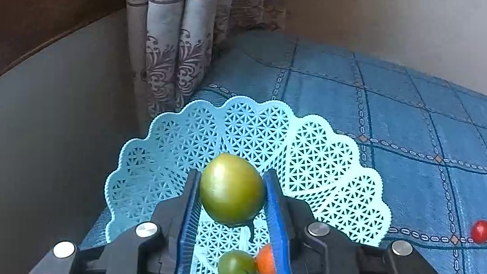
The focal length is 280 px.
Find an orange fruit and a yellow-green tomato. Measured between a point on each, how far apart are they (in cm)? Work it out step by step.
Orange fruit: at (264, 259), depth ≈ 17.2 cm
Yellow-green tomato: at (232, 190), depth ≈ 10.5 cm
Difference across the image ≈ 7.6 cm
Depth difference = 17.2 − 10.5 = 6.7 cm
Distance = √(difference across the image² + depth difference²) = √(7.6² + 6.7²) = 10.1 cm
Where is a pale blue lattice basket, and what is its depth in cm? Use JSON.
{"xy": [317, 164], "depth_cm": 25.5}
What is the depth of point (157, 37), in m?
0.283
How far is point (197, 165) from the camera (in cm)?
25.9
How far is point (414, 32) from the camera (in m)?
0.978
